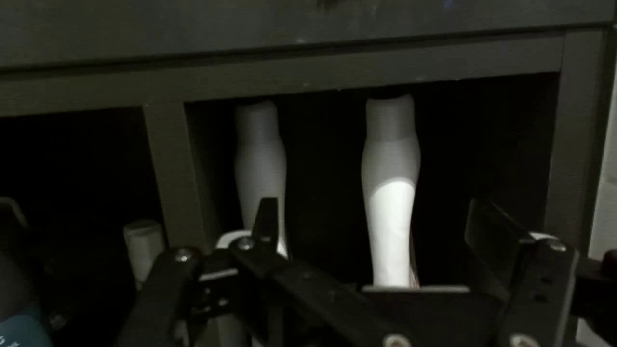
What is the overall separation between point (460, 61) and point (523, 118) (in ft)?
0.21

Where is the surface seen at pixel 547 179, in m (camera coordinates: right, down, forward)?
(0.131, 0.003, 0.194)

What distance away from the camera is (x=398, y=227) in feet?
0.74

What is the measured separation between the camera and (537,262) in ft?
0.33

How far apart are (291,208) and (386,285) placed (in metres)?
0.16

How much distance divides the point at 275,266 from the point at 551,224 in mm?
178

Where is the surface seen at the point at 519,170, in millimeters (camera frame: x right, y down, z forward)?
(127, -2, 213)

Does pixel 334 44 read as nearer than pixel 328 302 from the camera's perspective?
No

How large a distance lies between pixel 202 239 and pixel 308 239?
0.20 m

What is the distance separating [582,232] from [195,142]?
22.2 centimetres

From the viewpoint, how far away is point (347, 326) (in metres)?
0.07

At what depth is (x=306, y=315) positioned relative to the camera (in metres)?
0.08

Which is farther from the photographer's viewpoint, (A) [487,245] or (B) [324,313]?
(A) [487,245]

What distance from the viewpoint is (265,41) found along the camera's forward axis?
16.2 centimetres

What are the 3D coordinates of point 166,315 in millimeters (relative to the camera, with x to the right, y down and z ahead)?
(-34, 34, 84)

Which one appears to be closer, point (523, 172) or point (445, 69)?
point (445, 69)

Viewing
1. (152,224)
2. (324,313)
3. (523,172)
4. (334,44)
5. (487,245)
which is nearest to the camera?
(324,313)

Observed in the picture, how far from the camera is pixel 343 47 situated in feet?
0.55

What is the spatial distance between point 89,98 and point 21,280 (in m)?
0.16

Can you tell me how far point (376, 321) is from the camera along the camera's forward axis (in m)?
0.07

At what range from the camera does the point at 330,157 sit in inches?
13.99

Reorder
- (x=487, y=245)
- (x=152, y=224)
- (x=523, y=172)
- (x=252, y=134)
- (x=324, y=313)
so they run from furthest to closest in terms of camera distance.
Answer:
1. (x=152, y=224)
2. (x=252, y=134)
3. (x=523, y=172)
4. (x=487, y=245)
5. (x=324, y=313)

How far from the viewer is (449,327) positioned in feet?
0.27
